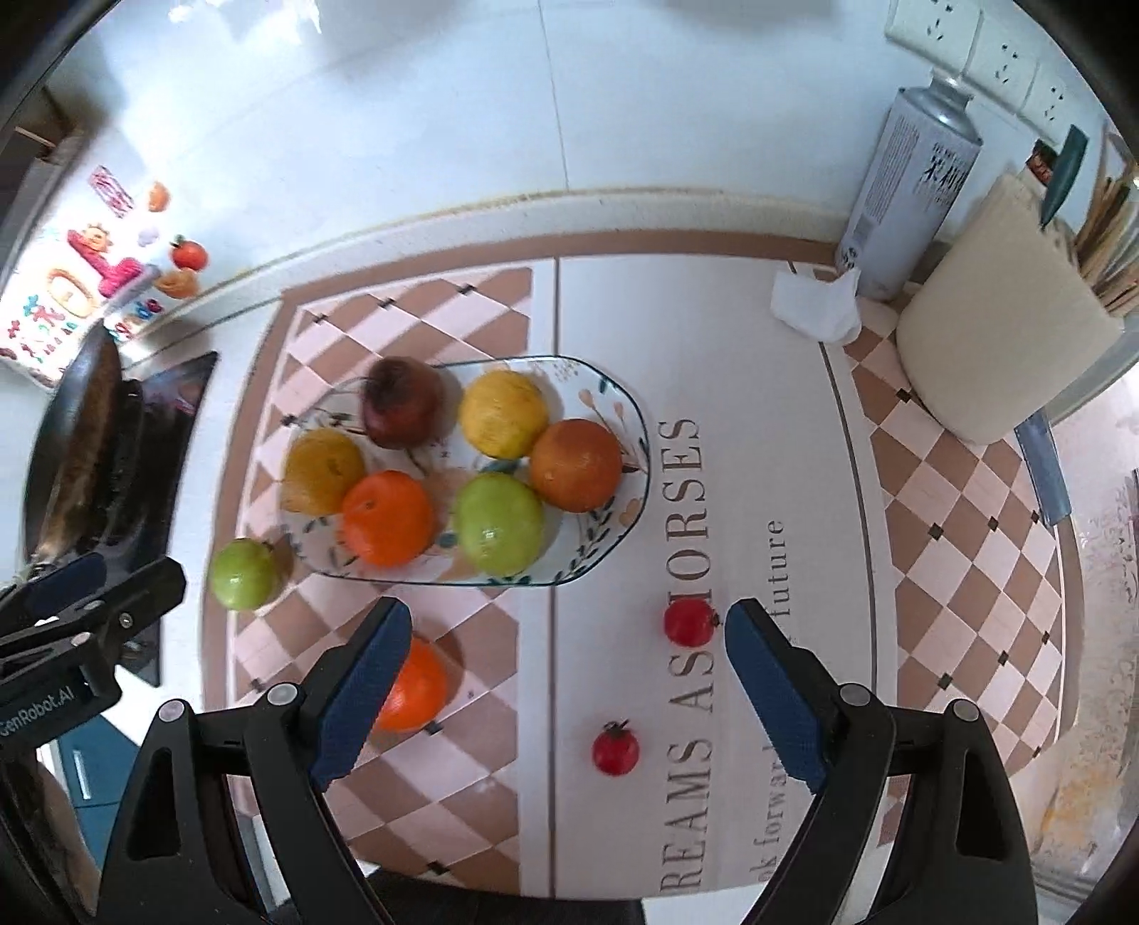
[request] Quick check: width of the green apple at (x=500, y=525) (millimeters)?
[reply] 55 millimeters
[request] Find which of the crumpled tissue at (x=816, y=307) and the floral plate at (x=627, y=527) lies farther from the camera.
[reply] The crumpled tissue
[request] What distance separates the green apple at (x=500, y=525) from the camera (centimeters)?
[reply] 24 centimeters
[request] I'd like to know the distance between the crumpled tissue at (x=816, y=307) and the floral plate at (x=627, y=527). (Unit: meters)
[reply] 0.26 meters
